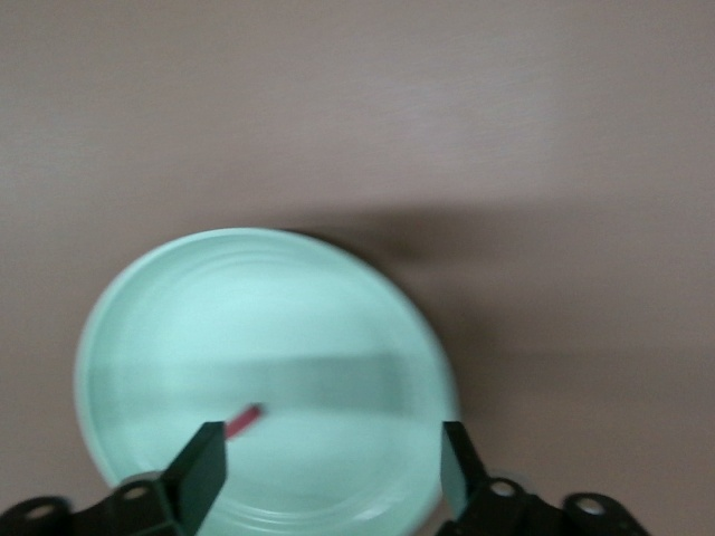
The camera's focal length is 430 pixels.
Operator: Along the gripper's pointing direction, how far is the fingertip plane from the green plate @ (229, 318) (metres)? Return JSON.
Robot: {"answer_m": 0.072}
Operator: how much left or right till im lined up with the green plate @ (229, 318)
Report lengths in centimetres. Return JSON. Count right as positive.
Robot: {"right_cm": -6.1}
